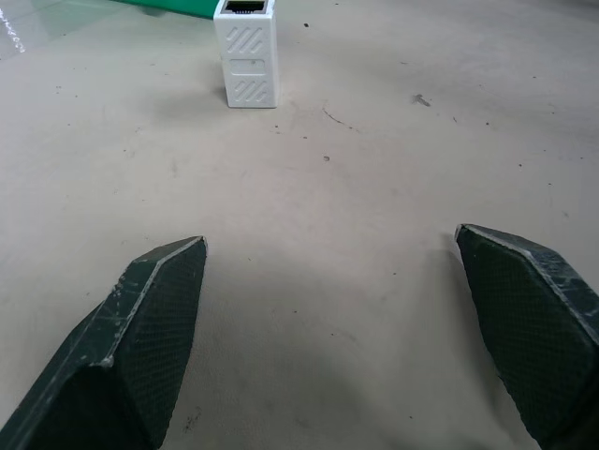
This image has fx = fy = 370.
Input: For this image, determine the depth of point <186, 209>.
Output: 11.8 cm
Input: How far are point <193, 412> and point <186, 209> from each other?
Output: 6.1 cm
Input: Estimate how far point <135, 334> lies from point <389, 428> in the physical scene.
Output: 5.7 cm
Input: I'd like the distance from the camera to point <193, 412>.
Output: 8.3 cm
Input: What's the camera's distance to point <361, 131>?
Output: 13.8 cm
